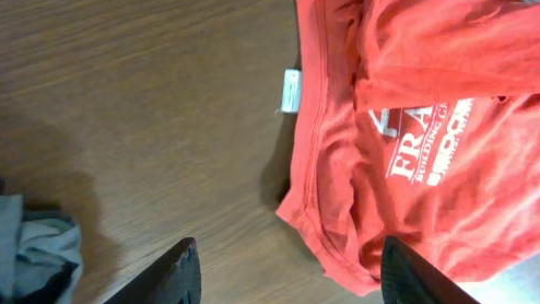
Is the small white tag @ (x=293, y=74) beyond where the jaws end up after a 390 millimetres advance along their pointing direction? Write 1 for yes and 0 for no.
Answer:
0
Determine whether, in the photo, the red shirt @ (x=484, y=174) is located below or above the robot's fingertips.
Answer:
In the photo, the red shirt @ (x=484, y=174) is above the robot's fingertips.
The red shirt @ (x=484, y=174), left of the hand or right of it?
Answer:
Hmm, right.
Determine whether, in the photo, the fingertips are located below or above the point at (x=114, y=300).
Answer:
In the photo, the fingertips are above the point at (x=114, y=300).
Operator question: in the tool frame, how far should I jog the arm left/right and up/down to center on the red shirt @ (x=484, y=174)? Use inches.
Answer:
Move the gripper 7.1 inches right and 4.4 inches down.
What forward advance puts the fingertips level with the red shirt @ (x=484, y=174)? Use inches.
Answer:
That'd be 8.3 inches.
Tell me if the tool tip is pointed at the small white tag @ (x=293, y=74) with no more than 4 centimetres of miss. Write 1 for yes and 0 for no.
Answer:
1
